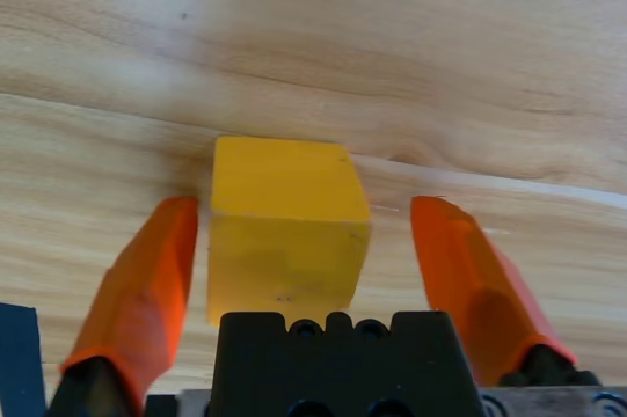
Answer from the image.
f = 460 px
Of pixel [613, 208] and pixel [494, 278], pixel [494, 278] is higher.
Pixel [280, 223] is 3 cm above the work surface.
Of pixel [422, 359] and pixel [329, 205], pixel [422, 359] is higher.
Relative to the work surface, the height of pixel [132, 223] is 0 cm.
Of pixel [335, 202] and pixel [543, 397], pixel [335, 202] is lower.
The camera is 12 cm above the work surface.
